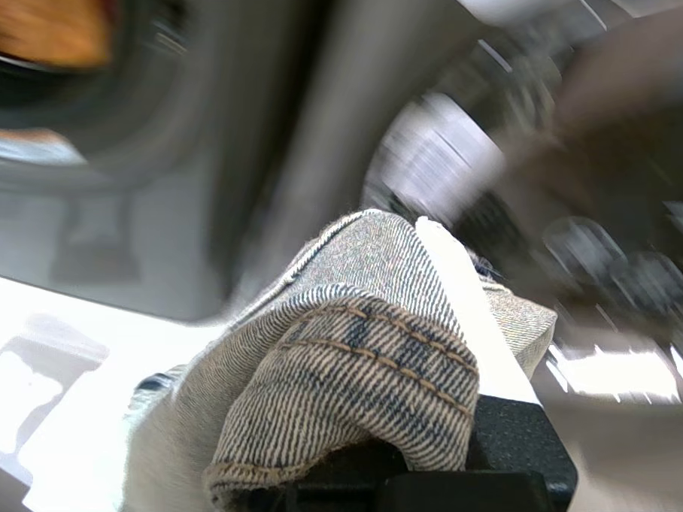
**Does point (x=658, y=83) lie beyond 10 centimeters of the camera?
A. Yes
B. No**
A. Yes

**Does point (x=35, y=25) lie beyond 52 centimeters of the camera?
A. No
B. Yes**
B. Yes

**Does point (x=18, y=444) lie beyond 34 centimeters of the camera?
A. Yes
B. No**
A. Yes

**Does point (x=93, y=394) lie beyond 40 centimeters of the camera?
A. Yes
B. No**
A. Yes

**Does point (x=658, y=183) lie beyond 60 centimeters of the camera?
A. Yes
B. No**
B. No

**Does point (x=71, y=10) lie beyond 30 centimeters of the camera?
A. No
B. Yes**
B. Yes

